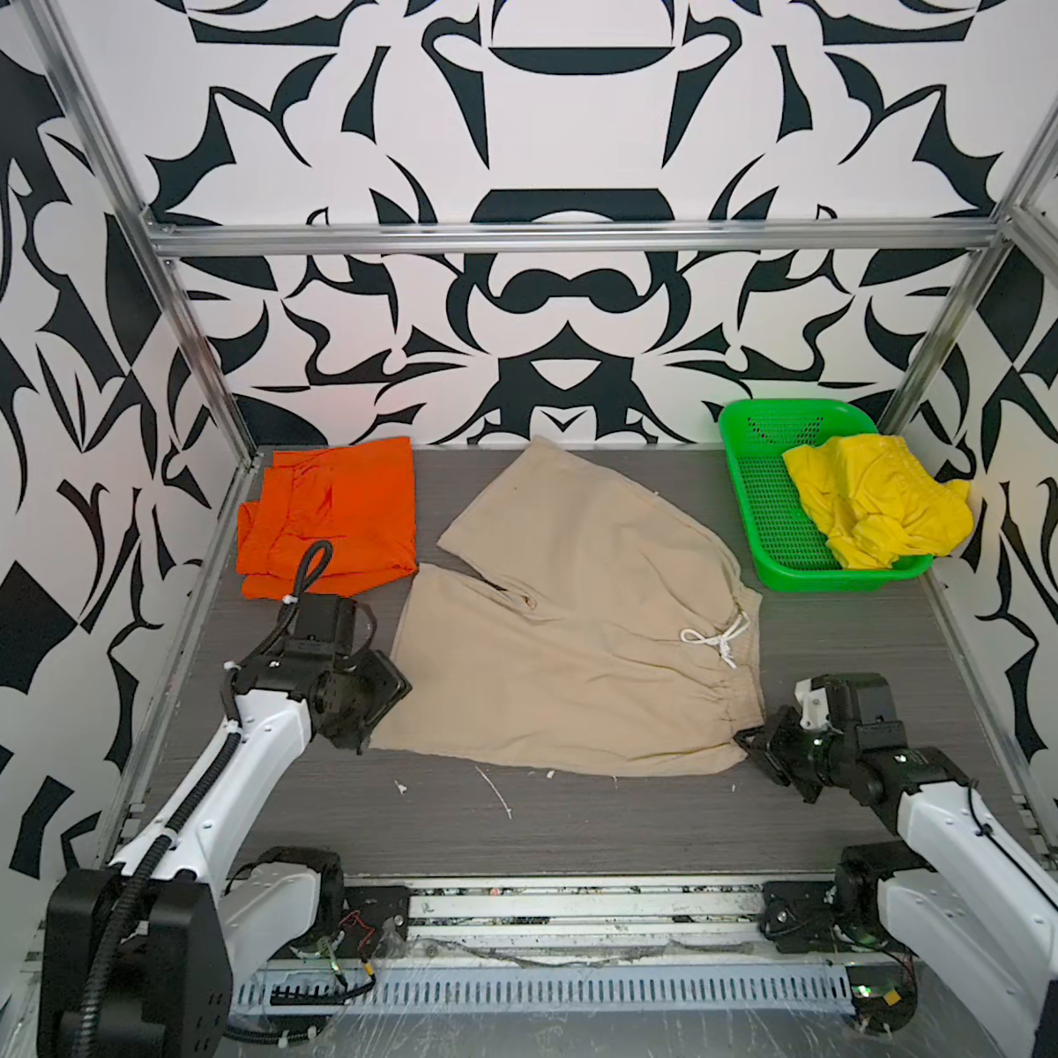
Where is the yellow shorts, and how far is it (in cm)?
(877, 505), 100.5 cm
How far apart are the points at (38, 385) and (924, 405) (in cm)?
130.7
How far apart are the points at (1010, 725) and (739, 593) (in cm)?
41.4
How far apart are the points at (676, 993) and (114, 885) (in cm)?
57.9
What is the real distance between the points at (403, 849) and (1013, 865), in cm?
62.7
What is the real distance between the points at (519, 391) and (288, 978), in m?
0.896
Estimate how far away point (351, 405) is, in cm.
121.3
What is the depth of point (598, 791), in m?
0.854
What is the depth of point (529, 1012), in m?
0.701
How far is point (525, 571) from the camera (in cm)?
106.0
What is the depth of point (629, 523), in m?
1.118
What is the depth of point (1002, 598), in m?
0.969
